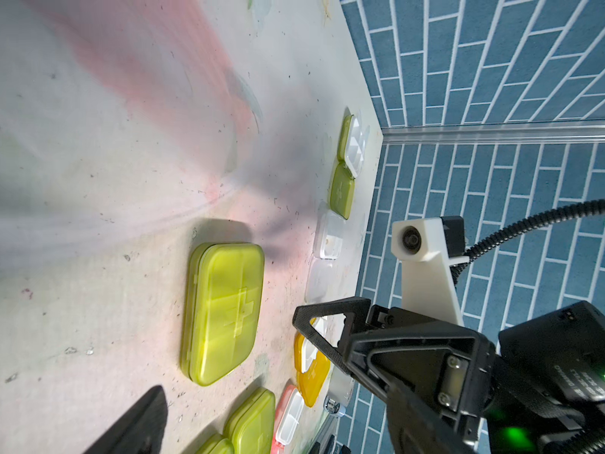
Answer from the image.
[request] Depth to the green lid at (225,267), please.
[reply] 18.4 cm
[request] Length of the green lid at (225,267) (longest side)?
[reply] 10.0 cm
